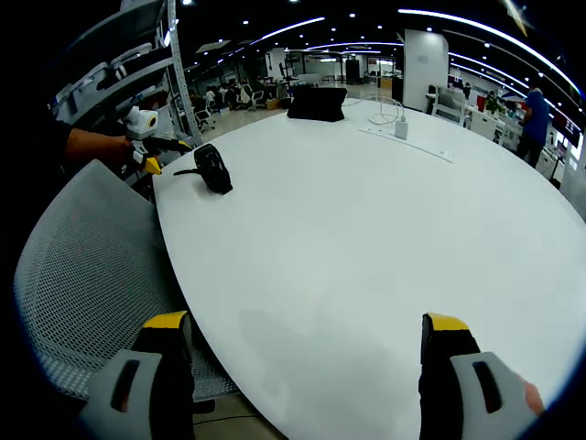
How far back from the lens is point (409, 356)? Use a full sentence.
Along the camera's viewing axis, point (409, 356) is 5.1 in out.
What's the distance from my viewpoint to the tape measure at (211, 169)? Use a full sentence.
The camera sees the tape measure at (211, 169) at a depth of 12.7 in.
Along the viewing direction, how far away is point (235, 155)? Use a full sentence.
The camera sees point (235, 155) at a depth of 19.1 in.
